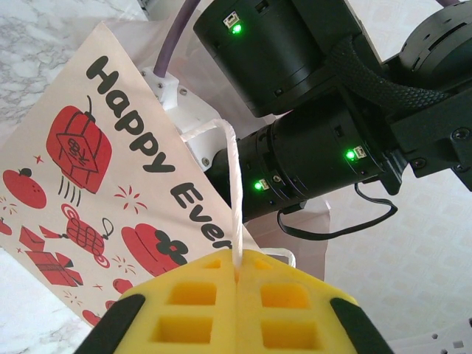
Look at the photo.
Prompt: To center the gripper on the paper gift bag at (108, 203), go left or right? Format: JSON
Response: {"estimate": "left"}

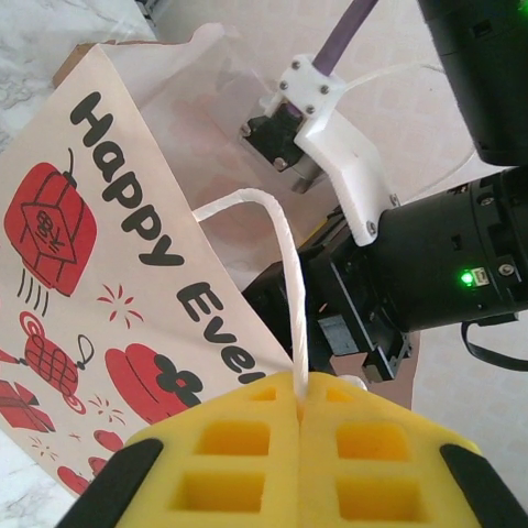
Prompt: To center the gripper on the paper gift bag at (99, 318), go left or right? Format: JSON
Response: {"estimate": "left"}

